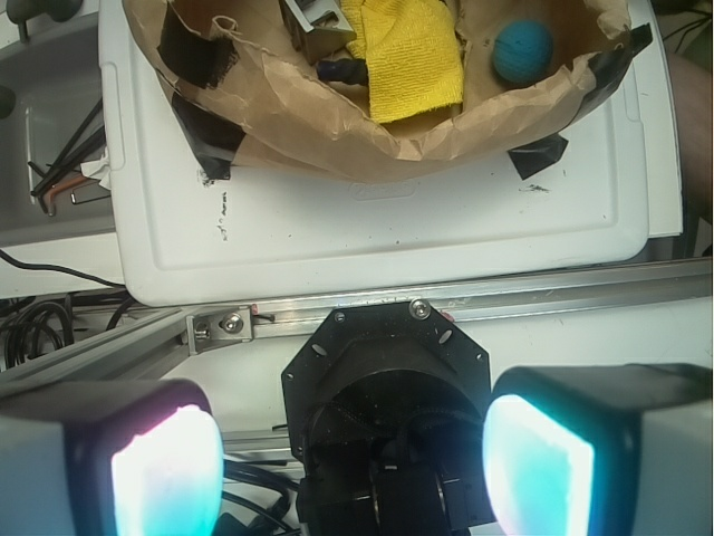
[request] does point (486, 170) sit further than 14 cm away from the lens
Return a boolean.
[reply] True
